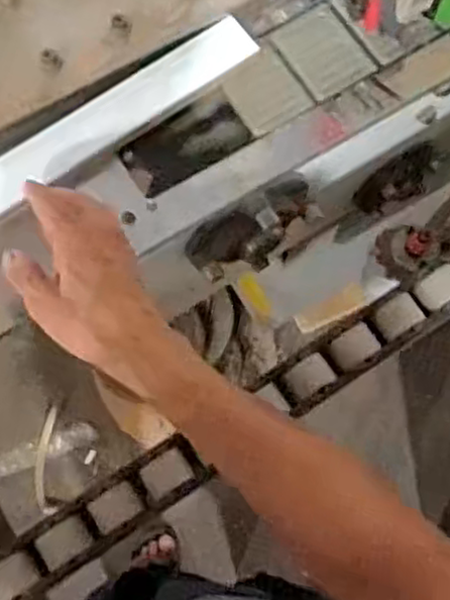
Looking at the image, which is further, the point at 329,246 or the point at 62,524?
the point at 329,246

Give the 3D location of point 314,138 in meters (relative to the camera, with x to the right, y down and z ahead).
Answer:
(0.071, -0.129, 0.570)

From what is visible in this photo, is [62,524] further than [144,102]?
No

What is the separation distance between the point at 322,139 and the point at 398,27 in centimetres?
9.9

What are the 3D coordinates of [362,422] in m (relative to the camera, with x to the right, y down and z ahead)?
(0.288, 0.255, 1.501)

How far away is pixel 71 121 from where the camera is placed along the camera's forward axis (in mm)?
560

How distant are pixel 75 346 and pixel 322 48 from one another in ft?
1.10

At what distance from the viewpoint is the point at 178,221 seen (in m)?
0.55

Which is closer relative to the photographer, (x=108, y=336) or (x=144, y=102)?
(x=108, y=336)

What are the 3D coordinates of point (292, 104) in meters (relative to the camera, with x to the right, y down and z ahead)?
(0.055, -0.160, 0.585)

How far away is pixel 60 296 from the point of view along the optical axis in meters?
0.45

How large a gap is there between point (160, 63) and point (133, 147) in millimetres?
73

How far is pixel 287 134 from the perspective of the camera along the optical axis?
1.876 ft

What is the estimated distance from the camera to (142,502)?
1.651 feet

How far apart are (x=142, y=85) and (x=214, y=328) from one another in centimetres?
92.4

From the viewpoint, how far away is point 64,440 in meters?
1.43

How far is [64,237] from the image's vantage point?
18.03 inches

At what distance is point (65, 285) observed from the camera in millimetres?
450

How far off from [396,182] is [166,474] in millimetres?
503

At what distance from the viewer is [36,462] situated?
4.715ft

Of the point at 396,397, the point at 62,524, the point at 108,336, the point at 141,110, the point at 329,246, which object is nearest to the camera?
the point at 108,336

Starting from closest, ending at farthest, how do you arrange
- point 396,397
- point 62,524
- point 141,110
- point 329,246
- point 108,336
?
point 108,336
point 62,524
point 141,110
point 329,246
point 396,397

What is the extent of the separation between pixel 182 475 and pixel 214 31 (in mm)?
351
